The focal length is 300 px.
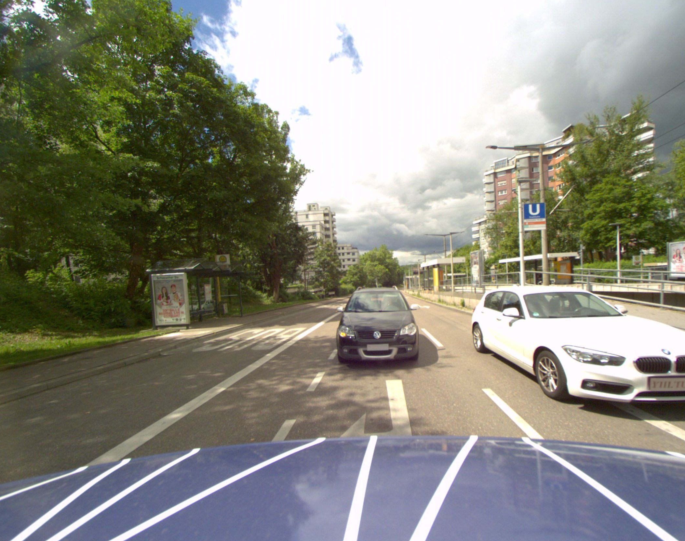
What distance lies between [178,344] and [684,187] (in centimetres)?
3721

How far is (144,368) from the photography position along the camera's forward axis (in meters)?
7.17

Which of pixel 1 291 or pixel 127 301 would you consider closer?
pixel 1 291

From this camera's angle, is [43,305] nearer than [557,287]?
Yes

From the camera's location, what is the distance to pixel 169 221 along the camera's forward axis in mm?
16316

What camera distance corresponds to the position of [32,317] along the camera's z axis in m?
12.8

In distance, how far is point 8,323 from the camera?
11.9 m

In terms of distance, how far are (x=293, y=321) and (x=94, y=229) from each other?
8431 millimetres

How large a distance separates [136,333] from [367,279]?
217 feet

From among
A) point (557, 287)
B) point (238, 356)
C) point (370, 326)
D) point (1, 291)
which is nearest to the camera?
point (370, 326)

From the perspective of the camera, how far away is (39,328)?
12133mm

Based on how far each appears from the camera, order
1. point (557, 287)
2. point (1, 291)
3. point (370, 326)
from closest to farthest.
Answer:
point (370, 326), point (1, 291), point (557, 287)

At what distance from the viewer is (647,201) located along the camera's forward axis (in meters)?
32.9

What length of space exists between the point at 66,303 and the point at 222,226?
721 centimetres

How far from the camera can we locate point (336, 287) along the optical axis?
5153cm

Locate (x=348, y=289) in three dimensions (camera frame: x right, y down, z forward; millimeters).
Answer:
(1601, 4101, 60329)

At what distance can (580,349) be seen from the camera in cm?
314

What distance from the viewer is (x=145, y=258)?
1763 cm

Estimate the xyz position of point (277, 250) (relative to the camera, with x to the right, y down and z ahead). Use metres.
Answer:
(-6.11, -1.83, 30.29)

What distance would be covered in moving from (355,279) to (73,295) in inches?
2324

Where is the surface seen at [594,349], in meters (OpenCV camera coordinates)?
(2.98, 0.93, 3.12)

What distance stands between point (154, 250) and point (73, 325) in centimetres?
636

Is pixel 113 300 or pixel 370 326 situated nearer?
pixel 370 326
